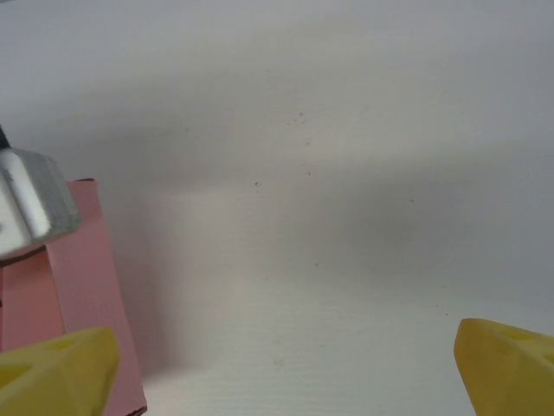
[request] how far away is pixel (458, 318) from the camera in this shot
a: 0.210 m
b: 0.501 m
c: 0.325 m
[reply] a
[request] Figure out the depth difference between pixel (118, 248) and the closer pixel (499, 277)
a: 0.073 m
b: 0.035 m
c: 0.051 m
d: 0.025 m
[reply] a
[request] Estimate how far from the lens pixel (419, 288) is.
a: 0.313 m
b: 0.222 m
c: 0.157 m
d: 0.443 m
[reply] b
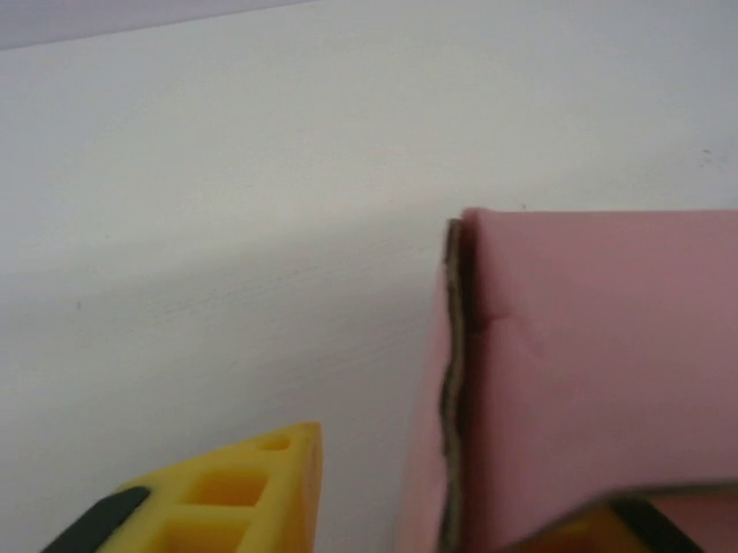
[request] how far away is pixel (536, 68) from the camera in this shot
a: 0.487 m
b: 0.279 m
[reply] b
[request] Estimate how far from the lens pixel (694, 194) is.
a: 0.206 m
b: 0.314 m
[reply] a
